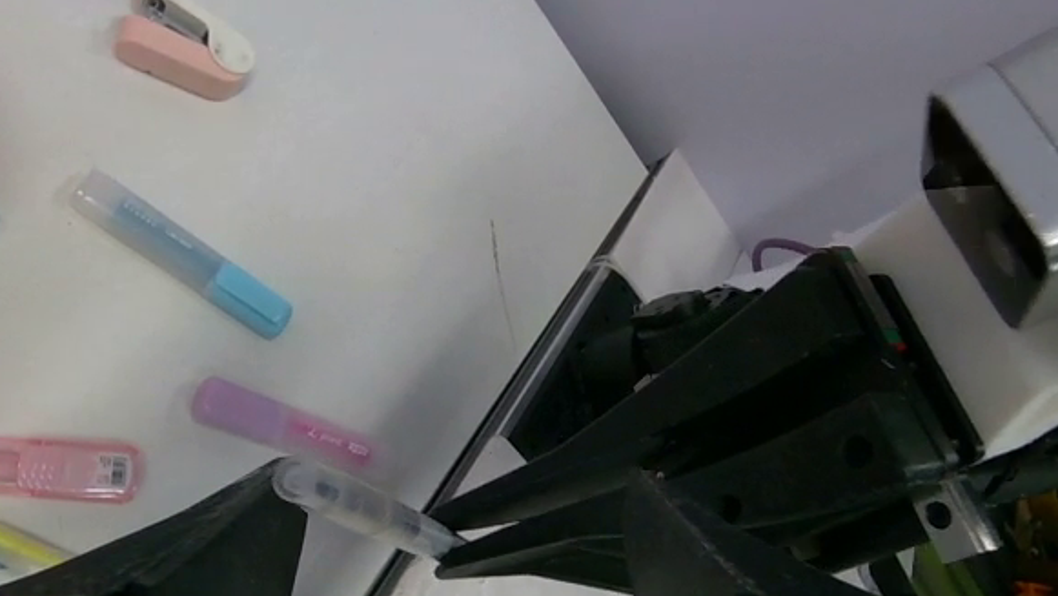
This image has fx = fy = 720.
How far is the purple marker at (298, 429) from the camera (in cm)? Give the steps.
Real span ≈ 9.8 cm
Edge pixels: (196, 395), (370, 454)
Span in the image = √((370 − 196)² + (454 − 395)²) = 184 px
Distance = focal length × real span ÷ span in the image = 720 × 9.8 ÷ 184 = 38.3 cm
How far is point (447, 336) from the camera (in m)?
0.478
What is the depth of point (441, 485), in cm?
45.5
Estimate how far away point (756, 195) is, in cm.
70.0
